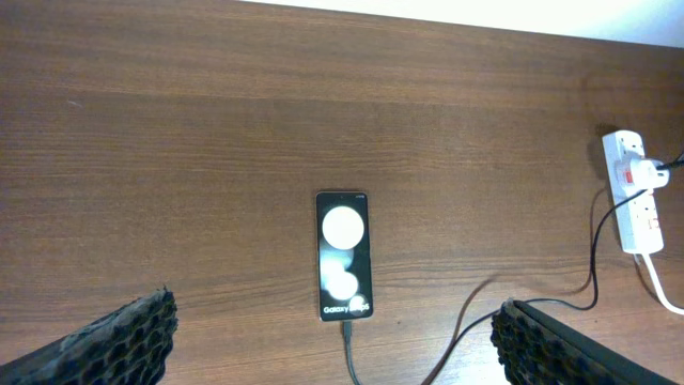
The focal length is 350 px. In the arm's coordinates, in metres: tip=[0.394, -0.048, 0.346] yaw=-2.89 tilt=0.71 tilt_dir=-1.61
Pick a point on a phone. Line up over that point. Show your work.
Phone: pixel (345, 283)
Going straight down, the gripper lands at: (274, 279)
Offset right in the picture ≈ 0.092 m
Offset up in the picture ≈ -0.005 m
Picture right, in the arm's axes = (cos(yaw), sin(yaw)) = (cos(-2.89), sin(-2.89)) = (-0.969, -0.249)
Picture up, in the arm's axes = (-sin(yaw), cos(yaw)) = (0.249, -0.969)
Move = offset right * picture right + offset up * picture up = 0.092 * (-0.969, -0.249) + (-0.005) * (0.249, -0.969) = (-0.090, -0.018) m
Target = tip + move = (0.394, -0.048) + (-0.090, -0.018) = (0.304, -0.066) m
Distance to move = sqrt((-0.090)^2 + (-0.018)^2) = 0.092 m
Lined up before moving (within 0.02 m)? 0.092 >= 0.02, so no
